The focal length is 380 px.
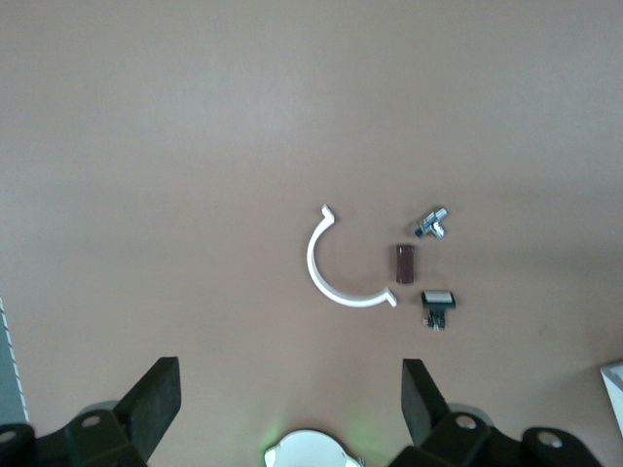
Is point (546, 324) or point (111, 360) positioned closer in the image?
point (546, 324)

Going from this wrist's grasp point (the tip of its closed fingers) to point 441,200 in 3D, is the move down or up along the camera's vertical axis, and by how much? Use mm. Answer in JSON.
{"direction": "up", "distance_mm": 120}

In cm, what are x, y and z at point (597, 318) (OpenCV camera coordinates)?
(45.3, 13.0, 60.0)

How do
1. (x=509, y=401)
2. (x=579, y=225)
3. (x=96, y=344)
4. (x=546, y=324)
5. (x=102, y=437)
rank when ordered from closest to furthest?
(x=102, y=437), (x=579, y=225), (x=546, y=324), (x=509, y=401), (x=96, y=344)

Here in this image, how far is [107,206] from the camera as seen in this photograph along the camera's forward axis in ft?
2.253

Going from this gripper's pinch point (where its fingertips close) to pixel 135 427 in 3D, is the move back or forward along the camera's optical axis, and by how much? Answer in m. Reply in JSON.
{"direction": "back", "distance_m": 0.048}

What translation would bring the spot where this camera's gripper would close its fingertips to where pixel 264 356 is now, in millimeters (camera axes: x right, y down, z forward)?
(-85, 163, 549)

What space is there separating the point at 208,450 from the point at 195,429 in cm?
5.7

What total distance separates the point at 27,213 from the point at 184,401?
478 mm

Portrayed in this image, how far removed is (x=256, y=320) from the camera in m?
0.696

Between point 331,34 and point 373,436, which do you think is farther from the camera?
point 373,436

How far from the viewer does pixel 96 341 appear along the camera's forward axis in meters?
0.766

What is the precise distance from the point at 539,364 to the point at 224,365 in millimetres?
566

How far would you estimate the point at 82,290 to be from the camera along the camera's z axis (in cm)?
74.1

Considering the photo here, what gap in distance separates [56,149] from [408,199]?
62.6cm

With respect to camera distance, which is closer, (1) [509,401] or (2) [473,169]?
(2) [473,169]

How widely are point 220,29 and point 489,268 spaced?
56.7cm

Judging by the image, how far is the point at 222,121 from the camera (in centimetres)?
61.5

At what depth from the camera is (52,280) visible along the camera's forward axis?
29.38 inches

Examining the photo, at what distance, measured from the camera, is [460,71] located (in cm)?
54.3

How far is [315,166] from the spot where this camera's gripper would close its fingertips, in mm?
479

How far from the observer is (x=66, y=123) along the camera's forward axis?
65.8 centimetres

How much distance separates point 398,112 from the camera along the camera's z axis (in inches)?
22.43

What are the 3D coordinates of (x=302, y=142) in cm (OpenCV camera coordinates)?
(-2.0, -15.2, 60.3)

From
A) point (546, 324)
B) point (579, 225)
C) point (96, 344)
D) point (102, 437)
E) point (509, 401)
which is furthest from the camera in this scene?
point (96, 344)

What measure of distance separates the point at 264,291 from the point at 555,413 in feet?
1.807

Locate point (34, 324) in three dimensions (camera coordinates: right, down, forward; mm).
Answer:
(-584, 181, 780)
